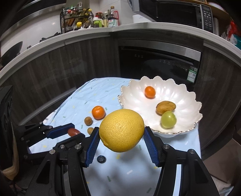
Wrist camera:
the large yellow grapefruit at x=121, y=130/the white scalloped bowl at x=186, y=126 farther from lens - the white scalloped bowl
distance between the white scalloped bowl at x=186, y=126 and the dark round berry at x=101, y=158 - 25cm
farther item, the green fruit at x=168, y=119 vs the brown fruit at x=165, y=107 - the brown fruit
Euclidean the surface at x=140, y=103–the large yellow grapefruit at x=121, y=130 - 26cm
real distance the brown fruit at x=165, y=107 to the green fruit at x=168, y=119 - 5cm
